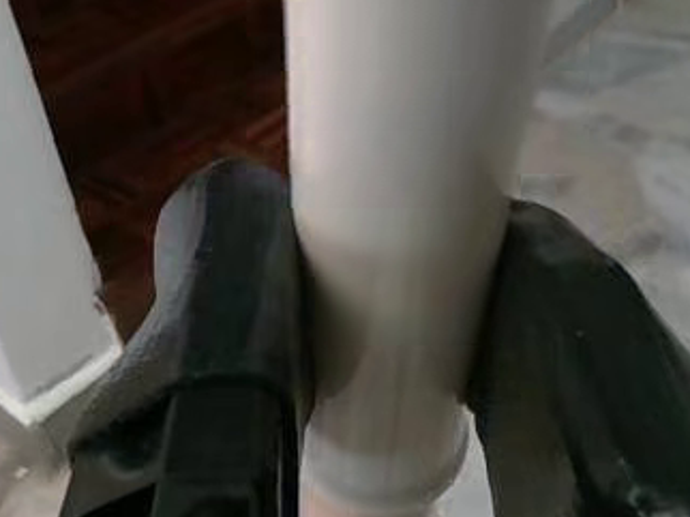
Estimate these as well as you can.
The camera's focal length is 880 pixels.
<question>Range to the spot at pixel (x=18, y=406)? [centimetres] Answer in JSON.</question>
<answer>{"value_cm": 106.9}</answer>
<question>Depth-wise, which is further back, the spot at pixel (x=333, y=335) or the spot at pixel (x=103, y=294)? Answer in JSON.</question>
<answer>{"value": "spot at pixel (x=103, y=294)"}</answer>
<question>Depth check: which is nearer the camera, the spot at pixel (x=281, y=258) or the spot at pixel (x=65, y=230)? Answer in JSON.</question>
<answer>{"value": "spot at pixel (x=281, y=258)"}</answer>
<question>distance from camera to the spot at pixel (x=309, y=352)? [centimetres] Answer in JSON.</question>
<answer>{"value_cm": 8.8}</answer>
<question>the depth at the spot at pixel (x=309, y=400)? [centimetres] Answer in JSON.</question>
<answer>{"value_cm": 9.0}</answer>
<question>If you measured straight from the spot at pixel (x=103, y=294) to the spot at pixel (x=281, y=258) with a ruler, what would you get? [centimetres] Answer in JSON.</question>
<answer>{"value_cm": 105.1}</answer>
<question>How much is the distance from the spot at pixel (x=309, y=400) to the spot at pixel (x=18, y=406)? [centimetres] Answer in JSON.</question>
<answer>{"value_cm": 106.7}</answer>
